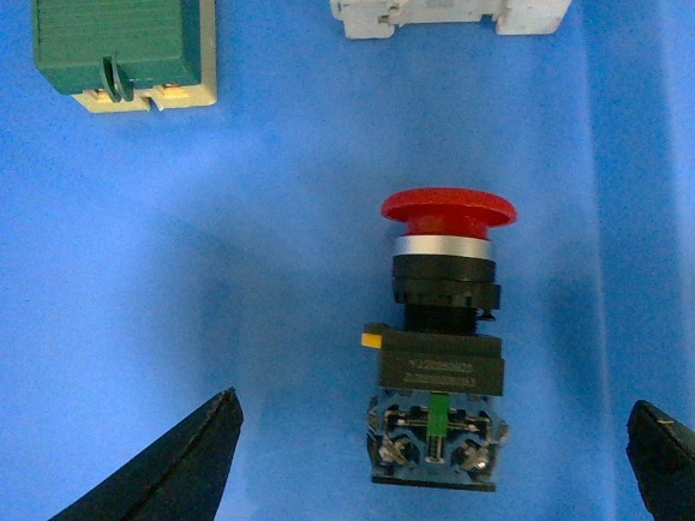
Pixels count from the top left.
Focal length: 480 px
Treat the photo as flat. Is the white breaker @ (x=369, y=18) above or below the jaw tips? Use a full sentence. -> The white breaker @ (x=369, y=18) appears above the jaw tips in the photo.
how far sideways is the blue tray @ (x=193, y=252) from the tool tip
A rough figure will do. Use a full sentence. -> I need to move sideways to line up with the blue tray @ (x=193, y=252), and the move is 7 centimetres to the left.
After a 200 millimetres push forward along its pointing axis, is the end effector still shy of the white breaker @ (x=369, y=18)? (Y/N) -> N
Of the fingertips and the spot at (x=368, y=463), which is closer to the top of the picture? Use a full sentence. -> The fingertips are nearer the top of the picture than the spot at (x=368, y=463).
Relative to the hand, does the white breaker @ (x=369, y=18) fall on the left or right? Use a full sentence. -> The white breaker @ (x=369, y=18) is positioned to the gripper's left.
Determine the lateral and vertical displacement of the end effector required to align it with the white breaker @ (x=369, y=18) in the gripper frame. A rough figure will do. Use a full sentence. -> Aligning the claw with the white breaker @ (x=369, y=18) in the tool frame takes 1 centimetre to the left and 7 centimetres up.
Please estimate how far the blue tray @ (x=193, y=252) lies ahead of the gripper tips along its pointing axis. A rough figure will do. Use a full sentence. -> The axial distance from the jaws to the blue tray @ (x=193, y=252) is 7 centimetres.
